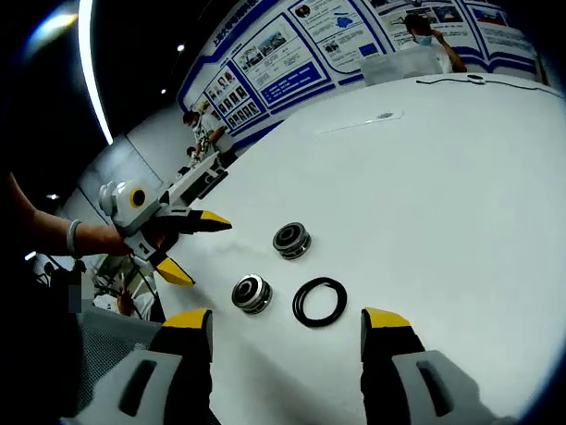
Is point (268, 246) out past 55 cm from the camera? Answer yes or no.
No
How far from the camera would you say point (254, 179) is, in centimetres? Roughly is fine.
About 51 cm from the camera.
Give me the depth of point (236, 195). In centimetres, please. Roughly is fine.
I'd say 49 cm.
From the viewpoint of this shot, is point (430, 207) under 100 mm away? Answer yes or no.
No
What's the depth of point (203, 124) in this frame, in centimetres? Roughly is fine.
Point (203, 124) sits about 204 cm away.
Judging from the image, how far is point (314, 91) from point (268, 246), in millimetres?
It's about 2351 mm.
